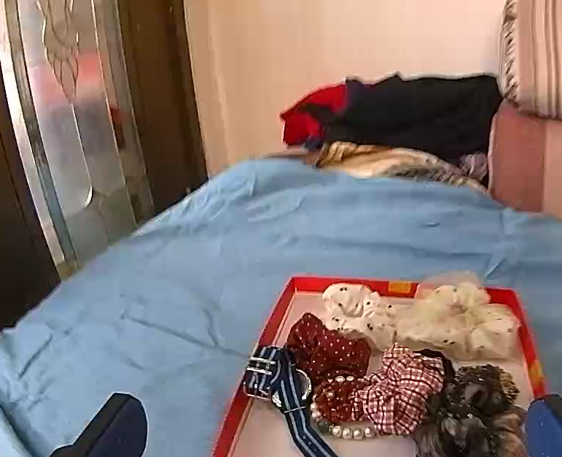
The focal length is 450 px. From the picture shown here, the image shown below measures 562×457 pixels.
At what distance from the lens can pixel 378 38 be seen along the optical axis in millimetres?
1042

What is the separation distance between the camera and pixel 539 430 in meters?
0.089

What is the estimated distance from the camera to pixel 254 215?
767 mm

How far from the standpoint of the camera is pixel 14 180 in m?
0.842

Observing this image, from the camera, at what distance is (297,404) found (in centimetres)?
35.9

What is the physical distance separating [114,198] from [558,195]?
3.366 feet

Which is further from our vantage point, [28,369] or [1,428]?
[28,369]

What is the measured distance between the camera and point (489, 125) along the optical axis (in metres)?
0.815

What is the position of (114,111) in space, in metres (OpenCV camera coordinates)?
(-0.433, -0.304, 1.077)

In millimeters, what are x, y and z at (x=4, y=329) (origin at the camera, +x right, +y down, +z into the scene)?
(-619, 203, 835)

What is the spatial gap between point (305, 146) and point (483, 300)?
2.193ft

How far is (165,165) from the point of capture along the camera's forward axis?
1.265 m

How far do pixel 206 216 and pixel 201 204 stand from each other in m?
0.060

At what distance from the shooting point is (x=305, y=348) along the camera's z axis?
0.398 meters

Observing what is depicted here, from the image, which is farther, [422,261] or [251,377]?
[422,261]

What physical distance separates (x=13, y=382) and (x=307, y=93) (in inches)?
40.16

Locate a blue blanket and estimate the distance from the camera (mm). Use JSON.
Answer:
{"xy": [414, 231], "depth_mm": 664}

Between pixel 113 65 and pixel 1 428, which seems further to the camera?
pixel 113 65
